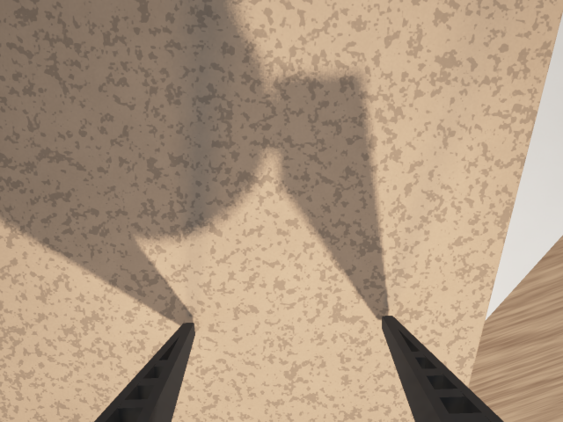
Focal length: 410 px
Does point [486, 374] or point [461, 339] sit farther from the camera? That's point [486, 374].
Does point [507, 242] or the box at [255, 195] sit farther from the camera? That's point [507, 242].
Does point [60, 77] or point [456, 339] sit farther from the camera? That's point [456, 339].
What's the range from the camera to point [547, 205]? Point [547, 205] sits about 17.9 cm away.
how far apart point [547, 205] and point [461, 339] roughly 8.1 cm
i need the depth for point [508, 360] That's 20.5 cm.
